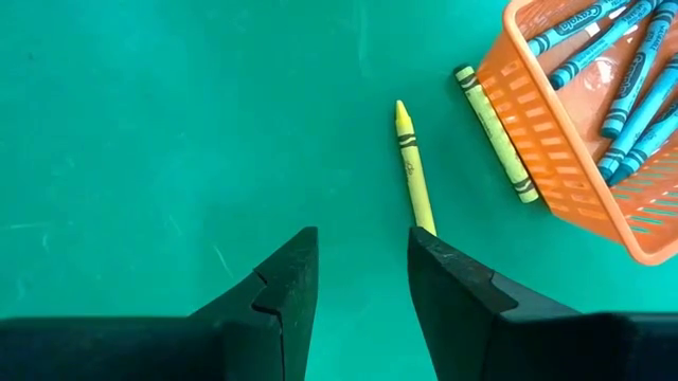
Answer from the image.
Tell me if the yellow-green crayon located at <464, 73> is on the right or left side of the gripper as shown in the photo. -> right
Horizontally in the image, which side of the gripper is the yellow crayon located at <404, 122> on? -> right
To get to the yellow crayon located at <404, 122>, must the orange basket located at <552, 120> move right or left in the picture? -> left
